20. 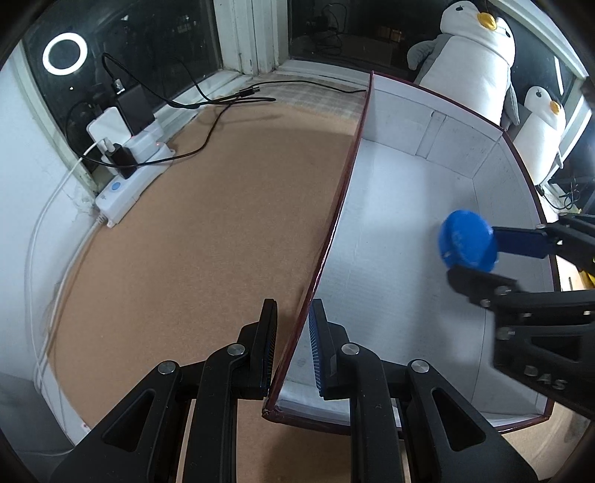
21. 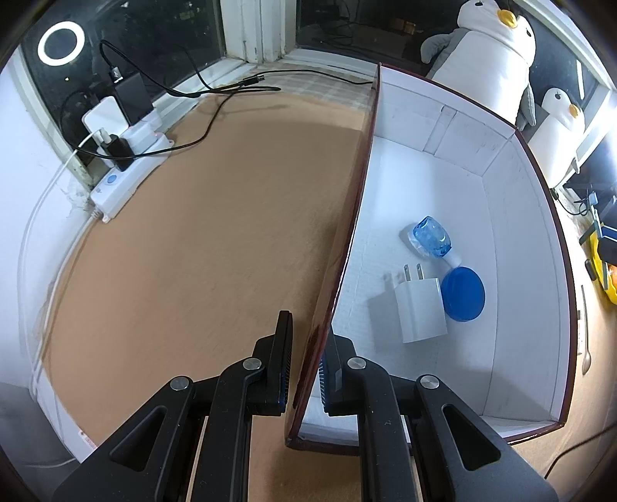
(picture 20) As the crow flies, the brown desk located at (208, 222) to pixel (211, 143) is 5.3 inches.
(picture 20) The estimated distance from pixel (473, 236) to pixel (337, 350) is 4.5 inches.
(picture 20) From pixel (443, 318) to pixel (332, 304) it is 4.2 inches.
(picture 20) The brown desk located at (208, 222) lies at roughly 8.5 inches from the camera.
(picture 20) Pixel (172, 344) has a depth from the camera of 6.4 inches.
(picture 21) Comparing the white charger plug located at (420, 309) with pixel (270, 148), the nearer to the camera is the white charger plug located at (420, 309).
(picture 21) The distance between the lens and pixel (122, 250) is 7.6 inches.
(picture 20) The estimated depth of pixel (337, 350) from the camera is 3.1 inches.
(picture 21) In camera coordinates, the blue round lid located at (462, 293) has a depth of 6.8 inches.
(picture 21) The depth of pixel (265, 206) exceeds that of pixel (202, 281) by 1.2 inches.
